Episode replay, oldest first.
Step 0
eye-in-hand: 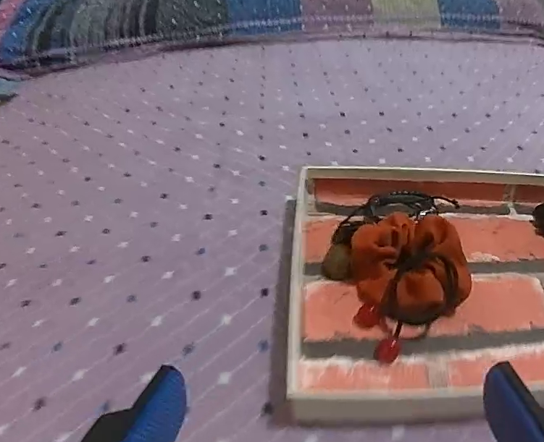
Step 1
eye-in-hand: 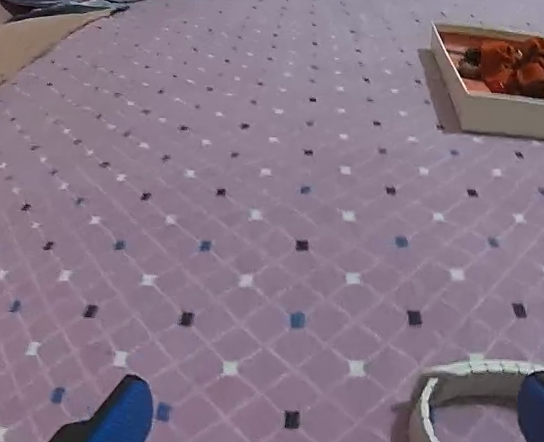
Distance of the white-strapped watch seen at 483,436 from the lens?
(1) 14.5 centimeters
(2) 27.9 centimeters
(1)
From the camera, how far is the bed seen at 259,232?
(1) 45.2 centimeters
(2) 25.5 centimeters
(2)
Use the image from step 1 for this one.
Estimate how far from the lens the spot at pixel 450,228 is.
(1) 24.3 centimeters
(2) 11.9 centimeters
(1)
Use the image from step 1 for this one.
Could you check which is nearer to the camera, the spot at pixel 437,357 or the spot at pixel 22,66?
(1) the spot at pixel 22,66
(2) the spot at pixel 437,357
(2)
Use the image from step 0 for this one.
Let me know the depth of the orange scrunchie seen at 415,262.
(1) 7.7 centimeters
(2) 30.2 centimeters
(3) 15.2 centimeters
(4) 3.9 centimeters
(2)
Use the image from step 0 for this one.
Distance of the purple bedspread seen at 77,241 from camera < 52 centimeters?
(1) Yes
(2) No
(1)
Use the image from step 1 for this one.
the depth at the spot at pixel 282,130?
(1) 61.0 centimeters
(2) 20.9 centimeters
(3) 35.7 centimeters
(3)
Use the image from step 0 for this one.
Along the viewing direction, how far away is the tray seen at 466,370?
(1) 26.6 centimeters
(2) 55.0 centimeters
(1)
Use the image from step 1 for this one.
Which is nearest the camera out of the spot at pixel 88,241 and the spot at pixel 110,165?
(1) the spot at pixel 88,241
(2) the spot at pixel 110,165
(1)
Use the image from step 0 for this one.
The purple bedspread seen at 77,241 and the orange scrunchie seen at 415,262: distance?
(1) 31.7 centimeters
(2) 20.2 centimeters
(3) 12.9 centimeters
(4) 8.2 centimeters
(1)
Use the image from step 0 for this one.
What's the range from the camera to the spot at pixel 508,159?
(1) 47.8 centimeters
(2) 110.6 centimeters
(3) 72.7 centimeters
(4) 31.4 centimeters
(1)
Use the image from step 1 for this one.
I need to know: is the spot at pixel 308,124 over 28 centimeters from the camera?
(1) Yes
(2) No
(1)
